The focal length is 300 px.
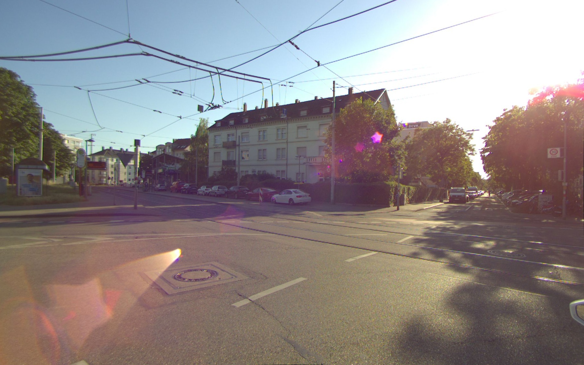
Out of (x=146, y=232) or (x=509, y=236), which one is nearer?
(x=146, y=232)

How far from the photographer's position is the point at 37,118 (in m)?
34.3

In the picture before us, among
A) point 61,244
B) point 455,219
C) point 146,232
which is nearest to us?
point 61,244

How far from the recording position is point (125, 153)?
16672 millimetres

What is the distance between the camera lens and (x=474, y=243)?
8588 mm

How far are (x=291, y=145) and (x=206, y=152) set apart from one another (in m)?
25.9

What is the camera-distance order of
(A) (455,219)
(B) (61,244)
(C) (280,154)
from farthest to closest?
(C) (280,154)
(A) (455,219)
(B) (61,244)

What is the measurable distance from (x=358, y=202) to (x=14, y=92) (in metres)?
38.0

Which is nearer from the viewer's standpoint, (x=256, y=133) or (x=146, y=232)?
(x=146, y=232)

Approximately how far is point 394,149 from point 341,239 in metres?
23.1

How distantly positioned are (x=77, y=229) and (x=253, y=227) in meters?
5.38

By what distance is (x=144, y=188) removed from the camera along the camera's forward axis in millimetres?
49880

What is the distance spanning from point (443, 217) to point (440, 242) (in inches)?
326

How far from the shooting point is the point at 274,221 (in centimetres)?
1244

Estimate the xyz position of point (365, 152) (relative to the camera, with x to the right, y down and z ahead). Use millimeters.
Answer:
(8474, -3617, 35417)

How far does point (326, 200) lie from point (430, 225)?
51.7ft

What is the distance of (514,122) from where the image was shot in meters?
20.6

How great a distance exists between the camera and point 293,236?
9.08 metres

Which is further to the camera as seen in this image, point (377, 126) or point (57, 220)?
point (377, 126)

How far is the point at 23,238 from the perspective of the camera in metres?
7.46

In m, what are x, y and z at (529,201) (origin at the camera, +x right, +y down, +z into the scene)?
(17.74, 1.18, 22.60)

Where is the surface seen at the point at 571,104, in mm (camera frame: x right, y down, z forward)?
(21755, -6080, 23534)

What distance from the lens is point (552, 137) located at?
20611 millimetres
